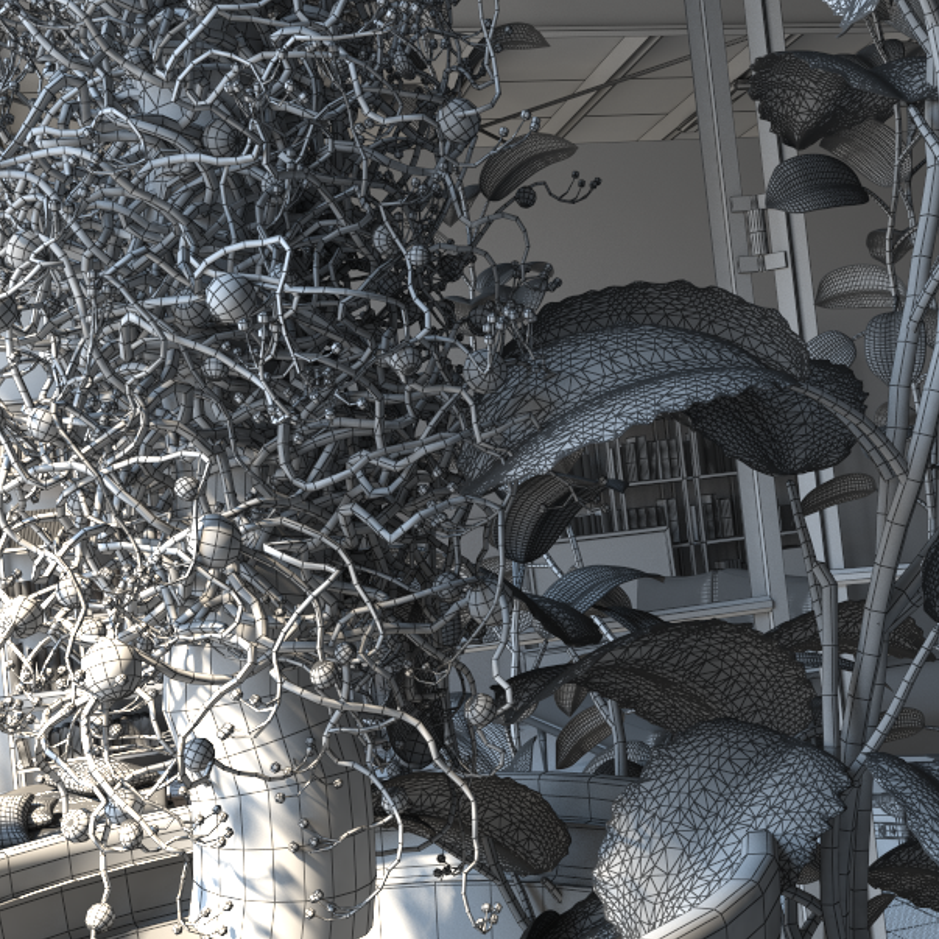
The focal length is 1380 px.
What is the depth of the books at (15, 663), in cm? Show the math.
Edge pixels: (13, 640), (11, 693)
Physical size ≈ 30.6 cm
Size in pixels = √((13 - 11)² + (693 - 640)²) = 53 px
Depth = focal length · physical size / size in pixels = 1380 · 30.6 / 53 = 796.8 cm
